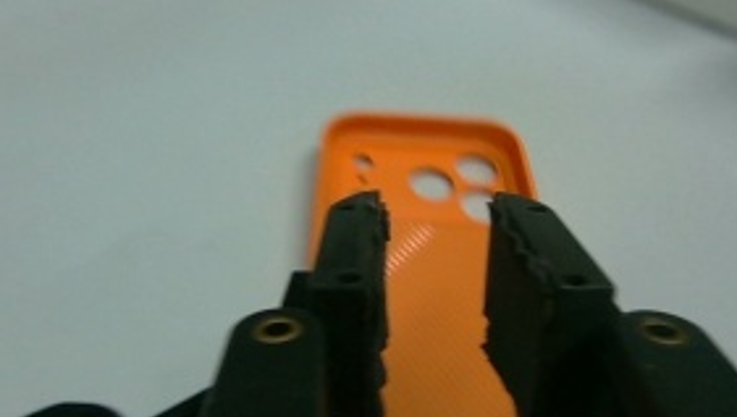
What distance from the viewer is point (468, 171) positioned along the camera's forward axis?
0.716 ft

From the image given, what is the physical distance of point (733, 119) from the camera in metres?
0.259

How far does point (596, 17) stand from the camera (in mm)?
323

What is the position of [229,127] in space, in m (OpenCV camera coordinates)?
(-0.056, -0.033, 0.233)

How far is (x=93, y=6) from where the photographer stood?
0.296m

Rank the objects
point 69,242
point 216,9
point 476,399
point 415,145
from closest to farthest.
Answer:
point 476,399
point 69,242
point 415,145
point 216,9

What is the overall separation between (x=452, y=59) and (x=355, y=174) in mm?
102

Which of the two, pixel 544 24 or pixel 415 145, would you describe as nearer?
pixel 415 145

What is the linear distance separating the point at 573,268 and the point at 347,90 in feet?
0.628

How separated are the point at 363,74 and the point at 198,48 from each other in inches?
3.15

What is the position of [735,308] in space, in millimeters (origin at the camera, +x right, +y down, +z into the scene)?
(121, 33, 182)

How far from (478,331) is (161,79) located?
0.177 metres

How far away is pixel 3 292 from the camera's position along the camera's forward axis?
17.1 cm

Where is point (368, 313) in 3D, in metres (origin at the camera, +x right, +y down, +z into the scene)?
(0.000, 0.015, 0.080)

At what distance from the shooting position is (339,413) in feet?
0.273

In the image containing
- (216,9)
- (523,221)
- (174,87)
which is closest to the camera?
(523,221)

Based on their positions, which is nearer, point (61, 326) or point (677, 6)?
point (61, 326)

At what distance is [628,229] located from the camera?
0.672ft

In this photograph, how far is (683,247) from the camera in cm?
20.0

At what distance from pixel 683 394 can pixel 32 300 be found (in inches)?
6.82

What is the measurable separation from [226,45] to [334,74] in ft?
0.184

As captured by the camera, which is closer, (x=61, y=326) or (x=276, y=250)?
(x=61, y=326)

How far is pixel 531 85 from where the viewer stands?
0.268m
